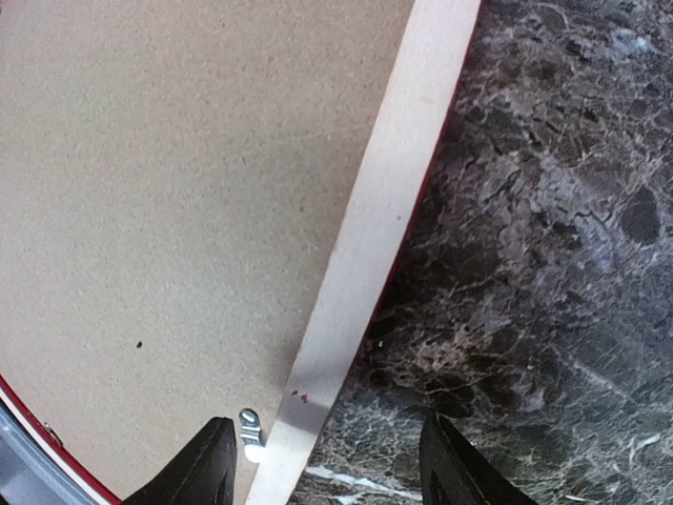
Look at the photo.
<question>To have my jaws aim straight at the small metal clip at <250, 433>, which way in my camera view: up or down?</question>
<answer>down</answer>
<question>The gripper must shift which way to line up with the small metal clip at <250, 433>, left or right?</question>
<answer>left</answer>
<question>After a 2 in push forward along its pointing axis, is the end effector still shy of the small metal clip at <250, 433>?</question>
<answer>no</answer>
